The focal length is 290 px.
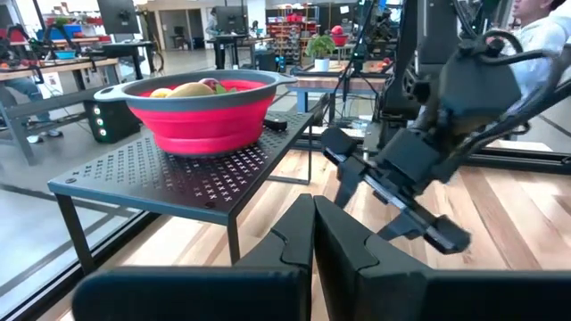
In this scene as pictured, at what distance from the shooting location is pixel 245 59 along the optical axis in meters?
4.722

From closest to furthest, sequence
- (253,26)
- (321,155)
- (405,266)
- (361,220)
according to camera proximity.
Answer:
(405,266) < (361,220) < (321,155) < (253,26)

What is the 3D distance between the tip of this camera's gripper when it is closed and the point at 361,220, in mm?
364

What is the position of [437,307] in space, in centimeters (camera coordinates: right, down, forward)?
(1.9, 1.8, 3.6)

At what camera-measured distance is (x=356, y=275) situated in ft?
0.198

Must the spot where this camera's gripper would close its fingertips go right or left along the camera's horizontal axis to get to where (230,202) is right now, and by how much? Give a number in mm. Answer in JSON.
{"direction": "left", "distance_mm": 61}

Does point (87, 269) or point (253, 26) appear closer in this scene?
point (87, 269)

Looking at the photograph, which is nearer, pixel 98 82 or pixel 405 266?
pixel 405 266

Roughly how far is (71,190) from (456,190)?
1.908ft

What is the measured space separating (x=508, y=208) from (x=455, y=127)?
295 millimetres

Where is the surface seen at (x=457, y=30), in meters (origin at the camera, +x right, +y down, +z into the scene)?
(0.211, -0.164, 0.355)

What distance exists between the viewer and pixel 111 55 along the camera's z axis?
11.063 ft

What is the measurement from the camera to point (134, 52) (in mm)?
3451

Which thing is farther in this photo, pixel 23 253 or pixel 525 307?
pixel 23 253

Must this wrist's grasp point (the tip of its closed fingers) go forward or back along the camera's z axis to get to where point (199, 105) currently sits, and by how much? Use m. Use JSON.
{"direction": "forward", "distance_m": 0.176}

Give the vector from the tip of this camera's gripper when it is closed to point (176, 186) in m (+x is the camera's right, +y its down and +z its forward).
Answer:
(-0.121, 0.005, 0.178)

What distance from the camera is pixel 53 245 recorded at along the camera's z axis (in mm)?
1617

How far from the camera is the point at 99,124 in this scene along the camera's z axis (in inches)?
115.39

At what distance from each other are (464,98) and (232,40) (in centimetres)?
439.3

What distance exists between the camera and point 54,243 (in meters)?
1.633

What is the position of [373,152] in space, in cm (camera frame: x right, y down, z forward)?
(19.4, -2.2, 65.2)

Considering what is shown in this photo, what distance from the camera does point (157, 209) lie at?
264mm

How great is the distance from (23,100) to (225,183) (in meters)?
3.597

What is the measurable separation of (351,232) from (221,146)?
0.911ft

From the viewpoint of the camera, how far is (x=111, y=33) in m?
3.272

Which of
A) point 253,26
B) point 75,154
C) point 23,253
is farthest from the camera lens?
point 253,26

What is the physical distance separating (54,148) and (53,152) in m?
0.093
